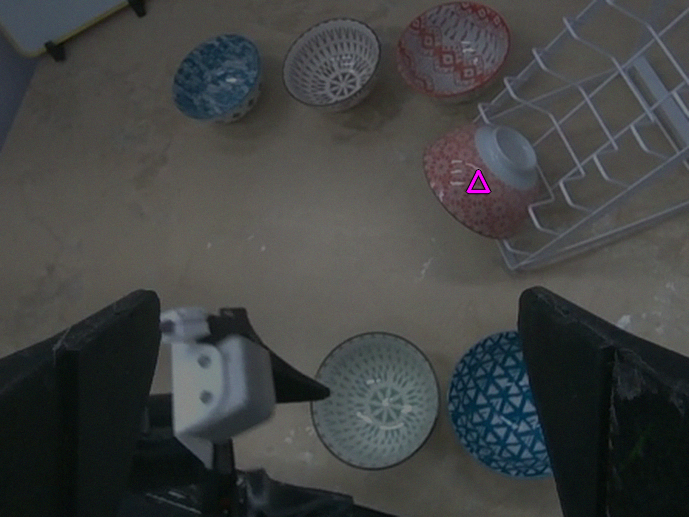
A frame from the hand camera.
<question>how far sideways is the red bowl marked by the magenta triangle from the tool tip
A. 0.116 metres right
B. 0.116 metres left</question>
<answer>A. 0.116 metres right</answer>
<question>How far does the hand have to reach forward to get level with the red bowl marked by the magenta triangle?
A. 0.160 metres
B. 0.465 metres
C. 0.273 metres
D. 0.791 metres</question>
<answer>C. 0.273 metres</answer>
